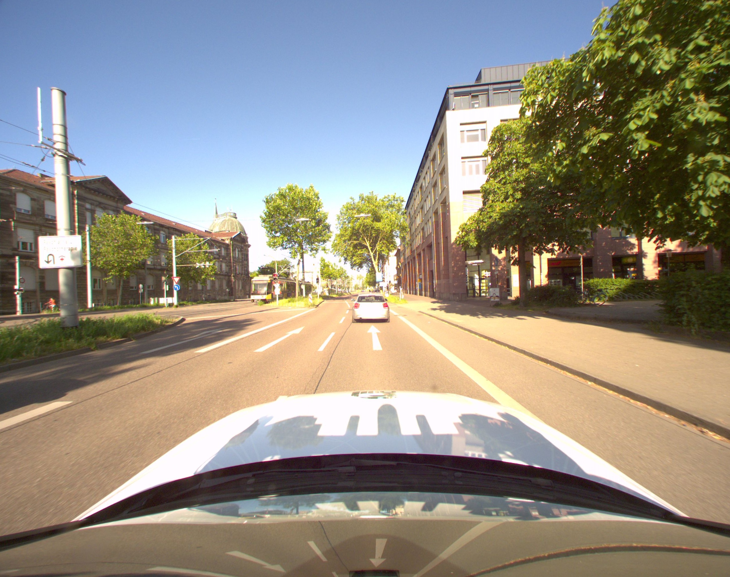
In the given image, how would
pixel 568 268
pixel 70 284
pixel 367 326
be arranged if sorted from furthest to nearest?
1. pixel 70 284
2. pixel 568 268
3. pixel 367 326

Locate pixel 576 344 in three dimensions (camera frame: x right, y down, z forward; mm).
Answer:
(4877, 1344, 6472)

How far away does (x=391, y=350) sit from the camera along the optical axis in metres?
6.91

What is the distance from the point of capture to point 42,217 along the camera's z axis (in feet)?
112

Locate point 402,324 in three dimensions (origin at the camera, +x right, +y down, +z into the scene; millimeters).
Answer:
(1429, 1619, 11913)

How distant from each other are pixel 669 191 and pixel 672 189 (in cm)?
7

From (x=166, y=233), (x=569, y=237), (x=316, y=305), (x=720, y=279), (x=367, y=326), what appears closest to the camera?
(x=720, y=279)

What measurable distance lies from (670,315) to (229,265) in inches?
3309

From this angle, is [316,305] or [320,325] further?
[316,305]

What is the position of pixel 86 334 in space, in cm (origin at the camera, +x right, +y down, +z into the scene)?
(-818, 136, 786)

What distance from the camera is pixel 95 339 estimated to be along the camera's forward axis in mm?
7778

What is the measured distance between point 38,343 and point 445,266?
94.4ft

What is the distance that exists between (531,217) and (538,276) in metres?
15.6

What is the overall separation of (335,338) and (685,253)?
37.4m

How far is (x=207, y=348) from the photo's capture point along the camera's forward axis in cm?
745

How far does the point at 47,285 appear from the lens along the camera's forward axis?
3451cm

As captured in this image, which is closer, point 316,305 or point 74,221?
point 316,305

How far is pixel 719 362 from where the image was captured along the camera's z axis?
4525mm

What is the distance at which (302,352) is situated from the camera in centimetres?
686

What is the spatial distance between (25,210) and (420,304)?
157 ft

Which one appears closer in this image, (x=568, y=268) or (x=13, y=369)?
(x=13, y=369)

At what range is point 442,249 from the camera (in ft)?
98.7

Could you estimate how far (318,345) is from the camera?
7601 millimetres
